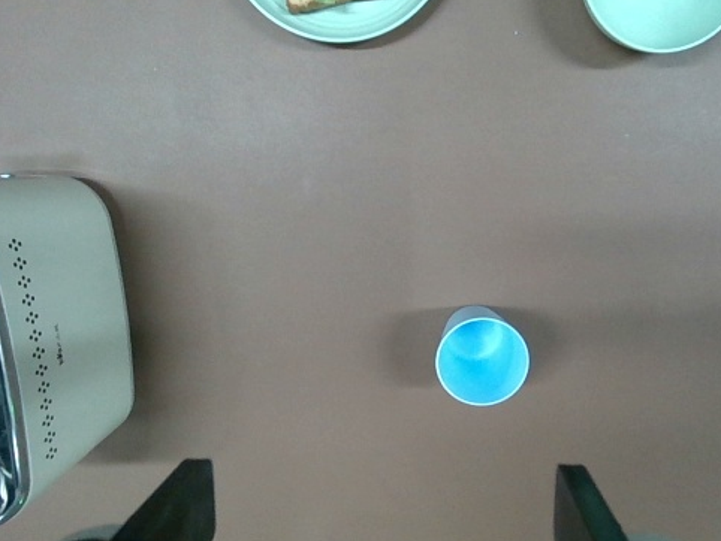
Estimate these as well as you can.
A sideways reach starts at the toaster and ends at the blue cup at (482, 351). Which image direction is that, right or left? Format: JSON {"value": "right"}
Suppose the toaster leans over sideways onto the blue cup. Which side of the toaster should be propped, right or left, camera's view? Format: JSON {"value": "right"}
